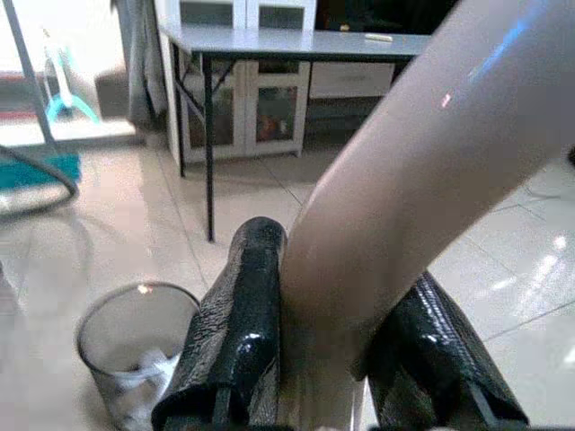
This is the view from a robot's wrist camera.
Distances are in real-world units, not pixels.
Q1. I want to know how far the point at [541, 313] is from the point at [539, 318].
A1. ~2.2 centimetres.

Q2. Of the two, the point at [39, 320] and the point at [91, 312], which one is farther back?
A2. The point at [39, 320].

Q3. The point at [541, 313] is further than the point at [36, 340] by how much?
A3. ~15.4 centimetres.

